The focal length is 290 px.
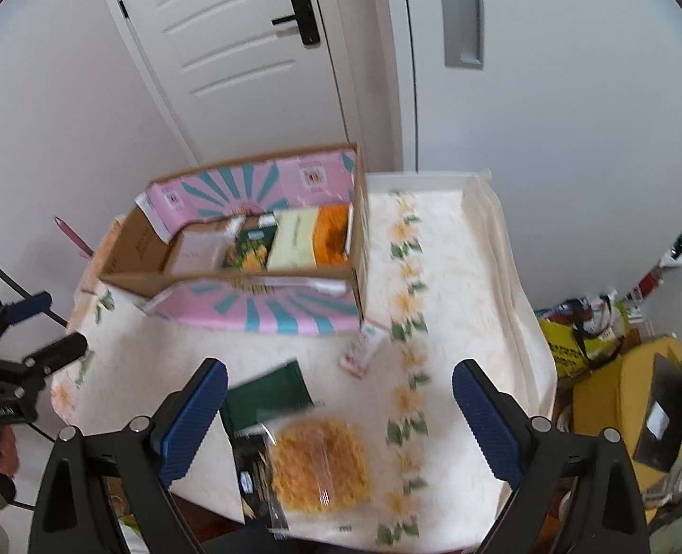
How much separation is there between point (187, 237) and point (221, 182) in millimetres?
92

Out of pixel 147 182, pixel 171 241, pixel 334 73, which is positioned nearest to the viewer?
pixel 171 241

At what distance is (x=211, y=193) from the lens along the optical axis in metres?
0.364

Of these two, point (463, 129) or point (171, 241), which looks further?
point (171, 241)

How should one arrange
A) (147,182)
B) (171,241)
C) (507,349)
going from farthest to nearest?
1. (147,182)
2. (171,241)
3. (507,349)

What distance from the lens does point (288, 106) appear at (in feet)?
3.403

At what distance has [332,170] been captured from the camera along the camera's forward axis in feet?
1.056

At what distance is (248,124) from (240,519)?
1328 mm

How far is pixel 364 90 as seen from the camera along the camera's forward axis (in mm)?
956

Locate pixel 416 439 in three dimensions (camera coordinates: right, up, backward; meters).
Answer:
(0.066, -0.141, -0.219)

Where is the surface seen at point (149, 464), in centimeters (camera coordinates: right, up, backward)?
(-4.6, -4.5, -4.8)

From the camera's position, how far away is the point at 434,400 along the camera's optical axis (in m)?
0.236

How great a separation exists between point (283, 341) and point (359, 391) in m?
0.096

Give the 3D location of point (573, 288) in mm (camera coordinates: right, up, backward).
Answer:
(629, -27, -601)

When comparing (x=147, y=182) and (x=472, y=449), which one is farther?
(x=147, y=182)

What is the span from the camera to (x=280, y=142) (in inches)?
46.99

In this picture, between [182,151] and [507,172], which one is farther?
[182,151]

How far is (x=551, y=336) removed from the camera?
26.14 inches

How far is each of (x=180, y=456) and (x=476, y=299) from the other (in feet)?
0.953

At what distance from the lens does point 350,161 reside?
0.308m

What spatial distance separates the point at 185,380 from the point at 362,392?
0.660ft

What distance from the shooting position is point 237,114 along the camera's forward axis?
3.481 feet

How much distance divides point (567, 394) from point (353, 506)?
36.41 inches
